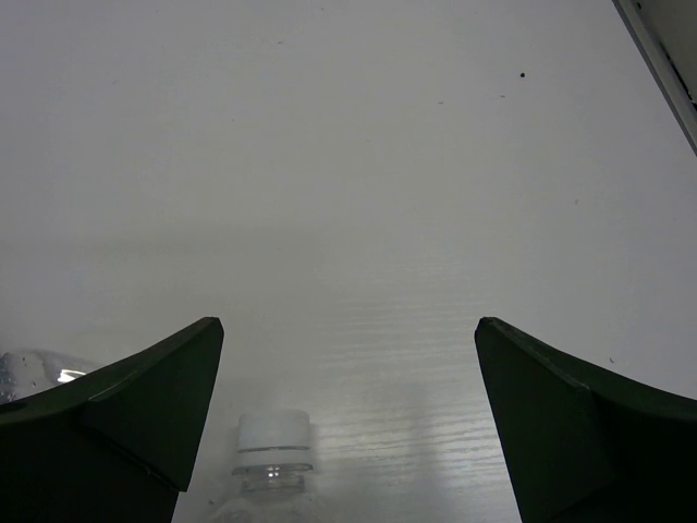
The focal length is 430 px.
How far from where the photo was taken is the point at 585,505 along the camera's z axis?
82 millimetres

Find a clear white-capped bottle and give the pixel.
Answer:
(270,441)

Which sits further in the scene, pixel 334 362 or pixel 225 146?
pixel 225 146

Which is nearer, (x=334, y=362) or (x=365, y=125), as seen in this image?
(x=334, y=362)

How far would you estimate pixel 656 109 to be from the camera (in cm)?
31.1

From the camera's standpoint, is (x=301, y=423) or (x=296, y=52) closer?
(x=301, y=423)

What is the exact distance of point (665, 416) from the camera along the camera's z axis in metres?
0.065

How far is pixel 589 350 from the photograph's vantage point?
22.8 cm

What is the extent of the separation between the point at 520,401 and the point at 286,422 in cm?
12.7

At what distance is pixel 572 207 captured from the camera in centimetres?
27.0

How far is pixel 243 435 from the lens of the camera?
20.3cm

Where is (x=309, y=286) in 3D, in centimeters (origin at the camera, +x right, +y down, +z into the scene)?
(-2.6, 1.1, 24.1)

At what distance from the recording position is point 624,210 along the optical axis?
0.270 meters

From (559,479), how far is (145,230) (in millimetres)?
244

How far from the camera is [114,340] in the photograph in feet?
0.732

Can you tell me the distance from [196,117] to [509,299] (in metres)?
0.236

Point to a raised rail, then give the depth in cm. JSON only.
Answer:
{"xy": [659, 49], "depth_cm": 34.6}

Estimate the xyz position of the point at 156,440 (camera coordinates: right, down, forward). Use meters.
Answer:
(-0.047, 0.041, 0.100)

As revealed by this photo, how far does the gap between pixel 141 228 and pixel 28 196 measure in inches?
3.04
